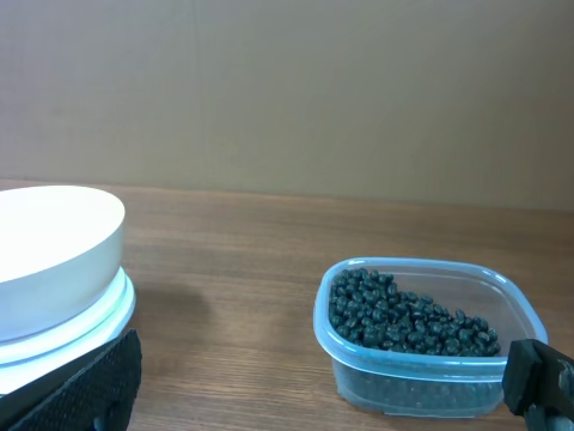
Q: Estimate the left/right move needed to align the gripper with the bowl seen at (37, 246). Tell me briefly.
A: Estimate: 11.2 in to the left.
Q: How far must the end effector move forward until its tips are level with the bowl seen at (37, 246)? Tell me briefly.
A: The bowl seen at (37, 246): 9.9 in.
